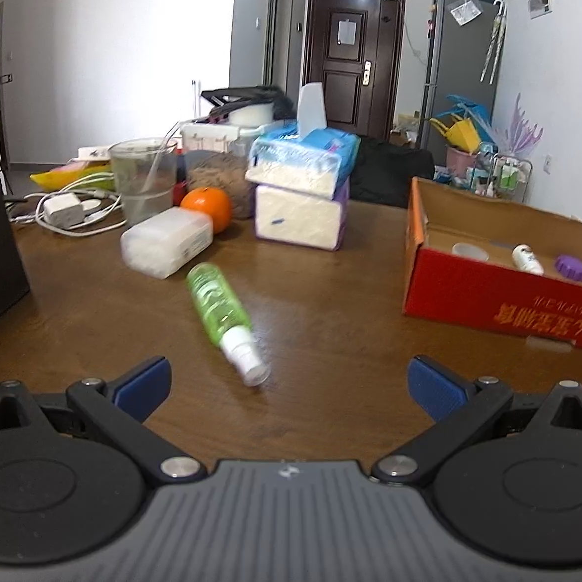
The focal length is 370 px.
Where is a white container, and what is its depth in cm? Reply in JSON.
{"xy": [161, 243], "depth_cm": 33.8}
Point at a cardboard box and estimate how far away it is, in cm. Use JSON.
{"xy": [451, 288], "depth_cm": 29.9}
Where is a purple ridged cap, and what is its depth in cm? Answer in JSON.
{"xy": [572, 268], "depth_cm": 40.3}
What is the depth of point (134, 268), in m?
0.362
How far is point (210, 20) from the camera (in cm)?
218.1
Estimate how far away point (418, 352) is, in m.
0.284
